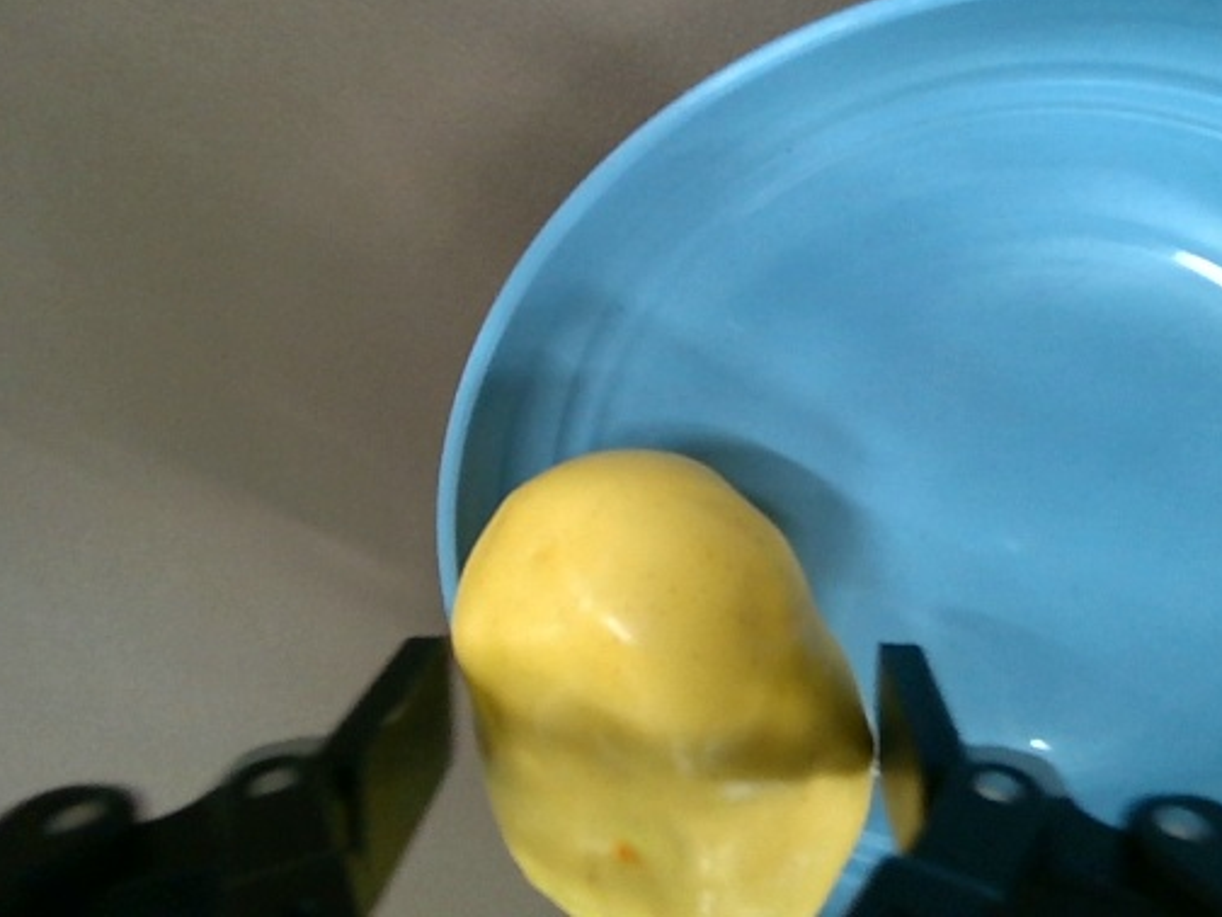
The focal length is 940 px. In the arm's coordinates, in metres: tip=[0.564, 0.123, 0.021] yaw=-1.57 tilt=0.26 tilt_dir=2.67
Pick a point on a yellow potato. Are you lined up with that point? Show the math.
Yellow potato: pixel (672, 736)
Spot straight below the gripper: (669, 680)
Error right in the picture ≈ 0.006 m
Error up in the picture ≈ 0.016 m, after correcting for the viewing angle (in raw pixels, the point is below the landing spot)
Picture right, in the arm's axes = (cos(yaw), sin(yaw)) = (cos(-1.57), sin(-1.57)) = (0.001, -1.000)
Picture up, in the arm's axes = (-sin(yaw), cos(yaw)) = (1.000, 0.001)
Move = error right × picture right + error up × picture up = 0.006 × (0.001, -1.000) + 0.016 × (1.000, 0.001) = (0.016, -0.006) m
Target = tip + move = (0.564, 0.123) + (0.016, -0.006) = (0.580, 0.117) m
Length of the move = √(0.016² + (-0.006)²) = 0.017 m
Lined up (within 0.02 m)? 0.017 < 0.02, so yes
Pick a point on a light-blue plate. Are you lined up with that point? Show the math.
Light-blue plate: pixel (1068, 285)
Spot straight below the gripper: (669, 680)
Error right in the picture ≈ 0.065 m
Error up in the picture ≈ 0.067 m
Picture right, in the arm's axes = (cos(yaw), sin(yaw)) = (cos(-1.57), sin(-1.57)) = (0.001, -1.000)
Picture up, in the arm's axes = (-sin(yaw), cos(yaw)) = (1.000, 0.001)
Move = error right × picture right + error up × picture up = 0.065 × (0.001, -1.000) + 0.067 × (1.000, 0.001) = (0.067, -0.065) m
Target = tip + move = (0.564, 0.123) + (0.067, -0.065) = (0.631, 0.058) m
Length of the move = √(0.067² + (-0.065)²) = 0.093 m
Lined up (within 0.02 m)? 0.093 ≥ 0.02, so no
